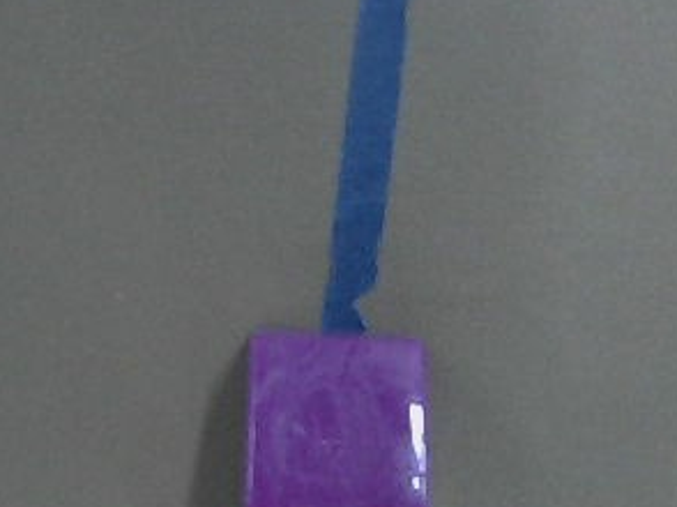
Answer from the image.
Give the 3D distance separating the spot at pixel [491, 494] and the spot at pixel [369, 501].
3.5 cm
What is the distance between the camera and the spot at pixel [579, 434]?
21.0 cm
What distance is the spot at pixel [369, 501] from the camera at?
18.4 cm
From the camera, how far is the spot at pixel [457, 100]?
20.9 cm
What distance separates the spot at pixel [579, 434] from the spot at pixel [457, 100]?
6.9 cm
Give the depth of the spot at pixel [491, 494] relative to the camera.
20.9 cm
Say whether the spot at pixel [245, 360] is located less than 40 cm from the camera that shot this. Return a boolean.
true
